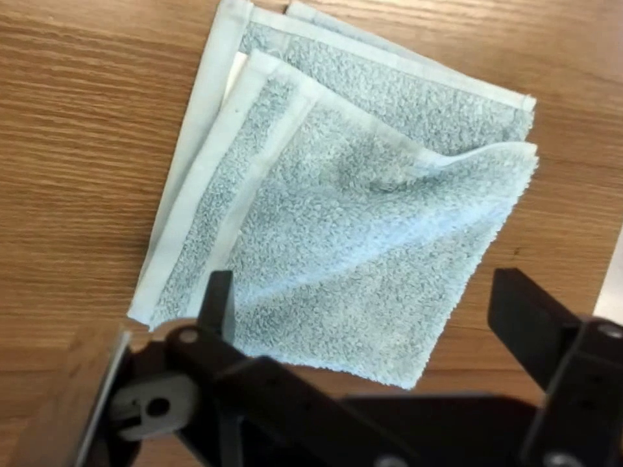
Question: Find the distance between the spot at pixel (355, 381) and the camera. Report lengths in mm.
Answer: 290 mm

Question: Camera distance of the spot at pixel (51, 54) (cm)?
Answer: 21.6 cm

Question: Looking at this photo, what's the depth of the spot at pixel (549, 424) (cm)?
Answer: 8.0 cm

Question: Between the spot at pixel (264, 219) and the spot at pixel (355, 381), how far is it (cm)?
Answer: 11.7 cm

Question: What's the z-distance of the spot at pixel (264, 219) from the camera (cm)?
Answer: 24.9 cm

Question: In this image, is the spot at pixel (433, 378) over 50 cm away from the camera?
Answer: nope

